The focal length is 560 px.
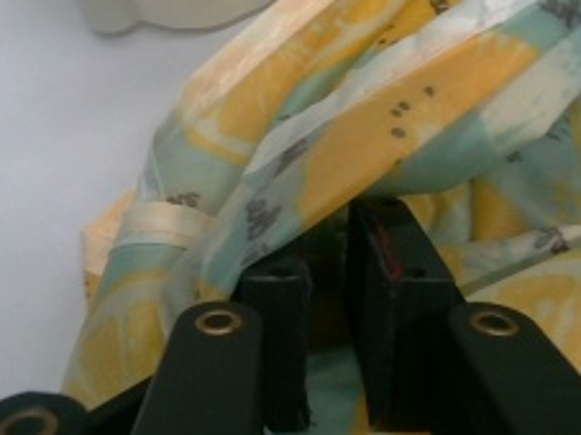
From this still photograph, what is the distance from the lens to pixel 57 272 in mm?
113

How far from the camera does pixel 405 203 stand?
0.312ft

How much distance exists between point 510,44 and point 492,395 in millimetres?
51

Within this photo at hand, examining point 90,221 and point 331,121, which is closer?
point 331,121

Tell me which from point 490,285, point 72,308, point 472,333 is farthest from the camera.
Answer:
point 72,308

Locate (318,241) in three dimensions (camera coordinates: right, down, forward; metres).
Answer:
(0.005, 0.004, 0.098)

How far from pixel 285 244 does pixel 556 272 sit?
0.043 meters

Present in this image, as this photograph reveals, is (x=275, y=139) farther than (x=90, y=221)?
No

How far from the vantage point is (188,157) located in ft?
0.307

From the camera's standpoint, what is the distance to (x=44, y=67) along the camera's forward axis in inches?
5.27

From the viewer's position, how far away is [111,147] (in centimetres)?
12.5

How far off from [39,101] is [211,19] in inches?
1.80

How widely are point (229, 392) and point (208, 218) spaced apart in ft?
0.126

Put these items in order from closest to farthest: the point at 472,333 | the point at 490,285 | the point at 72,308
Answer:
the point at 472,333 < the point at 490,285 < the point at 72,308

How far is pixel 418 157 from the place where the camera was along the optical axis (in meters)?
0.084

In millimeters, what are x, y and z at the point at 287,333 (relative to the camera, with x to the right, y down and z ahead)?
(0, 16, 76)

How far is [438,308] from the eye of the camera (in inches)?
2.86

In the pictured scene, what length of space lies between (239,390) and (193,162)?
0.045 meters

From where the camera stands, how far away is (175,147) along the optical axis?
0.095 metres

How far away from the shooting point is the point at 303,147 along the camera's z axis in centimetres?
8.2

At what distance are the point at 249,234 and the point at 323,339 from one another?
0.024 metres

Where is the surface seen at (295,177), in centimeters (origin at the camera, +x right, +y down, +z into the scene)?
(0.1, -0.6, 8.0)

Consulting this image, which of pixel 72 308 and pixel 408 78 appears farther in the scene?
pixel 72 308
